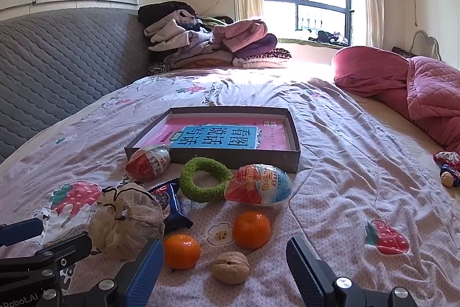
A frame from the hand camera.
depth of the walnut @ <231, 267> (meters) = 0.179
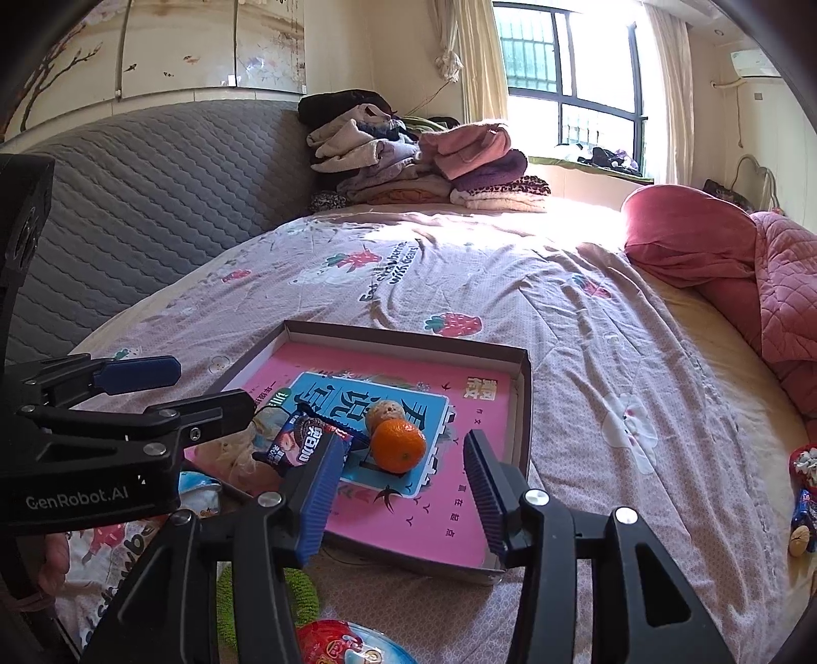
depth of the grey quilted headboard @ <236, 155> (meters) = 0.815
